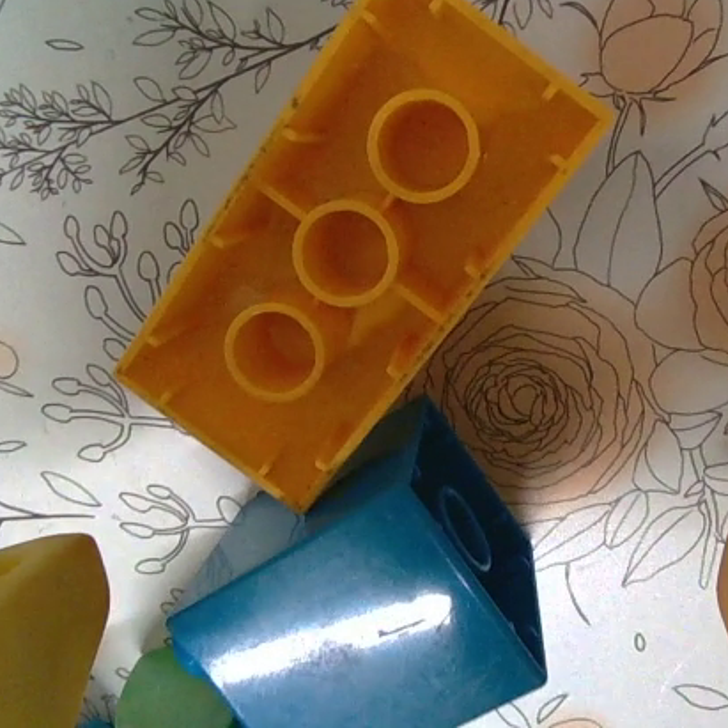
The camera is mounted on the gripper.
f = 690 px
Question: How far are you from the blue brick at (365,604)? Measure from the fingertips. I need it in cm. Round it.
Answer: 1 centimetre

